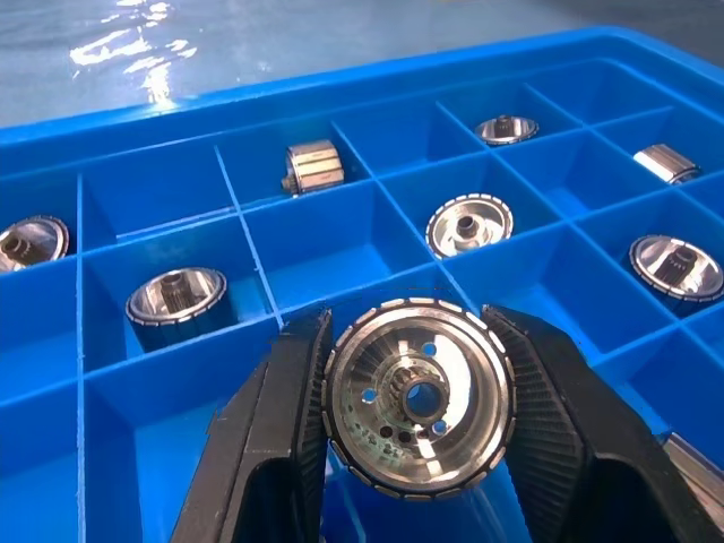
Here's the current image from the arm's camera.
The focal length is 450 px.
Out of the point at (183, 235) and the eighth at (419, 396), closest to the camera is the eighth at (419, 396).
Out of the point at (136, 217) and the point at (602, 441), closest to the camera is the point at (602, 441).
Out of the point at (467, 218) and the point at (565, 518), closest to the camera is the point at (565, 518).
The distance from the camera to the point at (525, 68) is 205 mm.
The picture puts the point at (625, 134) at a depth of 195 mm.
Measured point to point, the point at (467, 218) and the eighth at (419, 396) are 104 mm apart.
